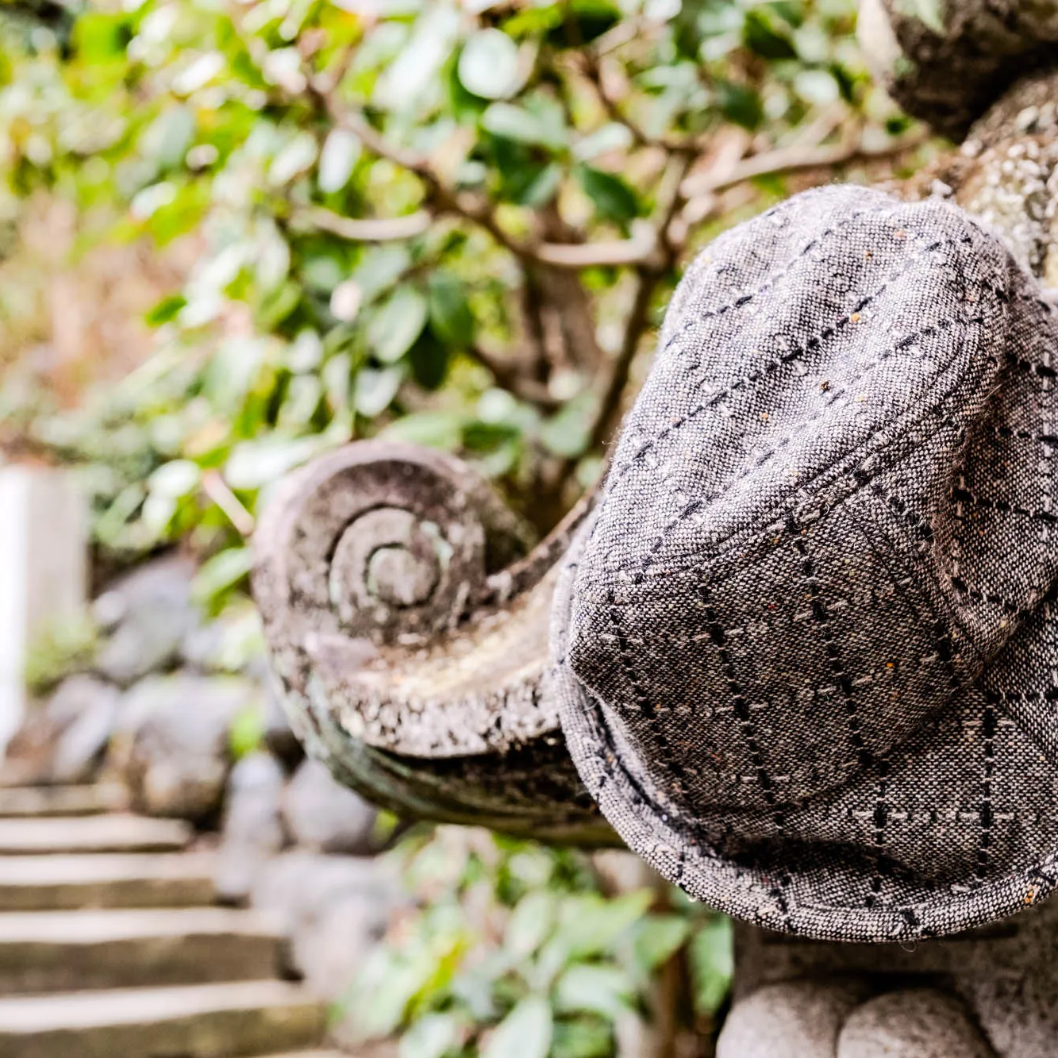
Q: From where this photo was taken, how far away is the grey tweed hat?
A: Along the camera's viewing axis, the grey tweed hat is 583 millimeters out.
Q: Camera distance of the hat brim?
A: The depth at the hat brim is 618 millimeters.
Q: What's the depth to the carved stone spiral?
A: The carved stone spiral appears at a camera distance of 850 millimeters.
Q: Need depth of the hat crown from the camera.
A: From the viewpoint of this photo, the hat crown is 574 millimeters away.
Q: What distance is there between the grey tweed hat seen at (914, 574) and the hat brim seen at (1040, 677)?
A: Between the grey tweed hat seen at (914, 574) and the hat brim seen at (1040, 677), the distance is 69 millimeters.
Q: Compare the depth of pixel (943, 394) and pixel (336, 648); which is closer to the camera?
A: From the camera's viewpoint, the closer of pixel (943, 394) and pixel (336, 648) is pixel (943, 394).
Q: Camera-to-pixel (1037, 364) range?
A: Pixel (1037, 364) sits 640 millimeters from the camera.
